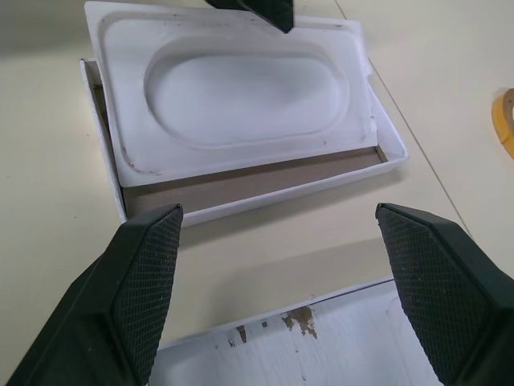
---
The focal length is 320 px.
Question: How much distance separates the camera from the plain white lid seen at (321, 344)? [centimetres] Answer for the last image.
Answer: 15.1 cm

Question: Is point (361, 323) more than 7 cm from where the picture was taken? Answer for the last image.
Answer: Yes

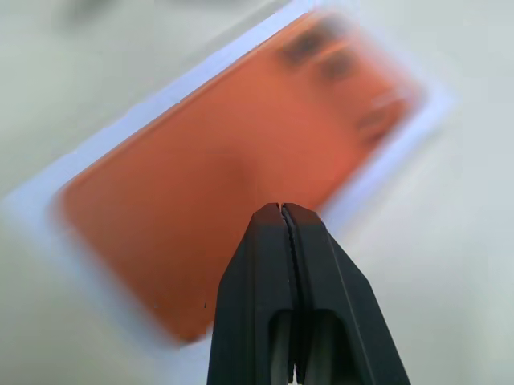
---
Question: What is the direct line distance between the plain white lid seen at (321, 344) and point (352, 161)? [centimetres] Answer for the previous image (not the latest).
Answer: 11.6 cm

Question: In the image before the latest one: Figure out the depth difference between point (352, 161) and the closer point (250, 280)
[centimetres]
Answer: 5.4 cm

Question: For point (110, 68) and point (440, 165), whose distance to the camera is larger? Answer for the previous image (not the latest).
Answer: Point (440, 165)

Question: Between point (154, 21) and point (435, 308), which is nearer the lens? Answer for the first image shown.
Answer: Point (435, 308)

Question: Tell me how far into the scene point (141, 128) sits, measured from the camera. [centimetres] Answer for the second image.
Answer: 12.3 cm

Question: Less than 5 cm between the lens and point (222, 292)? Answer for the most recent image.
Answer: No

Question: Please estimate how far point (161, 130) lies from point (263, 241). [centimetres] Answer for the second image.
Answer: 6.7 cm

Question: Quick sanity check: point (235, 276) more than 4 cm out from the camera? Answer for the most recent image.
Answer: Yes

